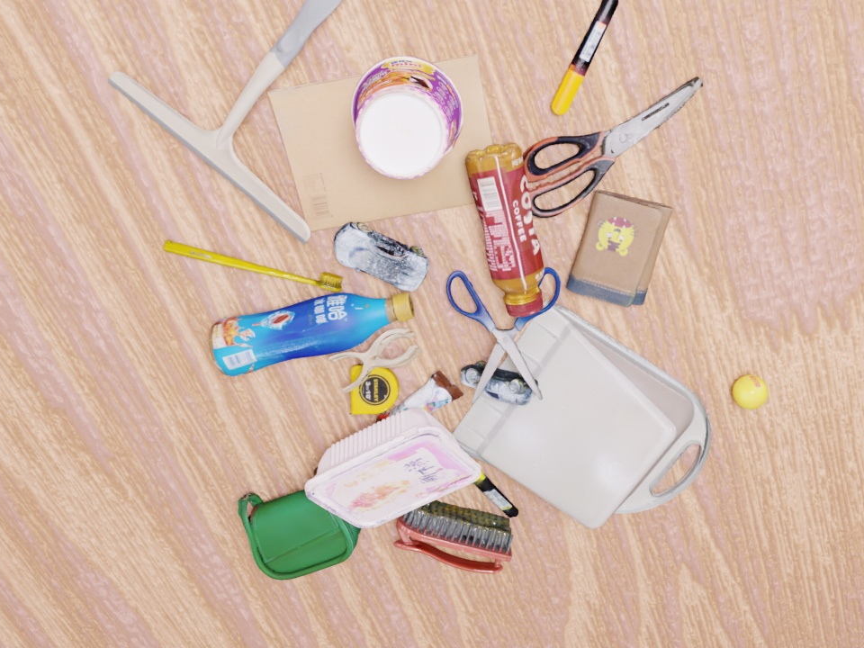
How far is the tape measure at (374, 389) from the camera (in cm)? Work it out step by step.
Edges: (358, 364), (358, 415)
True size ≈ 5.9 cm
Size in pixels = 415 - 364 = 51 px
Focal length ≈ 830 px
Depth = focal length · true size / size in pixels = 830 · 5.9 / 51 = 96.0 cm
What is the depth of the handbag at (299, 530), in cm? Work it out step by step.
Edges: (245, 530), (360, 530)
True size ≈ 14.1 cm
Size in pixels = 360 - 245 = 115 px
Depth = focal length · true size / size in pixels = 830 · 14.1 / 115 = 101.8 cm
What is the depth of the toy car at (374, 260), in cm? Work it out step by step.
Edges: (334, 236), (426, 275)
True size ≈ 10.7 cm
Size in pixels = √((426 - 334)² + (275 - 236)²) = 100 px
Depth = focal length · true size / size in pixels = 830 · 10.7 / 100 = 88.8 cm
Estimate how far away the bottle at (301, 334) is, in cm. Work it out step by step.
Edges: (211, 350), (412, 303)
True size ≈ 22.4 cm
Size in pixels = √((412 - 211)² + (350 - 303)²) = 206 px
Depth = focal length · true size / size in pixels = 830 · 22.4 / 206 = 90.3 cm
